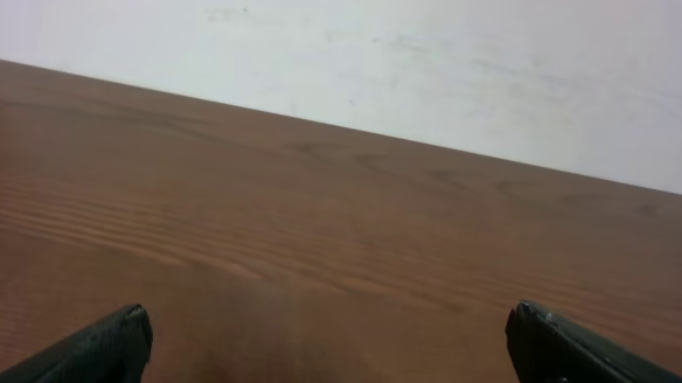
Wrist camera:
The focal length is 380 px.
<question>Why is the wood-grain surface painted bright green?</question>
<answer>It isn't green; it's brown.</answer>
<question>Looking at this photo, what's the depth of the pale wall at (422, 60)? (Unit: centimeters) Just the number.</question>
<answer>55.2</answer>
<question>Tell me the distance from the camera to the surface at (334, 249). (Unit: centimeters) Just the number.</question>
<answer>36.5</answer>
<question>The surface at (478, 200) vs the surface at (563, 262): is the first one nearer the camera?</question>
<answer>nope</answer>
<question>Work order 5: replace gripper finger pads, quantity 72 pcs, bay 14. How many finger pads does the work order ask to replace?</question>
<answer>The work order asks for 72 pcs.</answer>
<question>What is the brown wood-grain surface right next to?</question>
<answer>a whitish wall</answer>
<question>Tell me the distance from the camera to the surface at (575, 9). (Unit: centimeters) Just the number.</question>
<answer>51.6</answer>
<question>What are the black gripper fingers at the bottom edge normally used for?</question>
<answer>They are normally used for grasping and holding objects.</answer>
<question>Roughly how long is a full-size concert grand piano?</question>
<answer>A full-size concert grand piano is roughly 2.7 metres long.</answer>
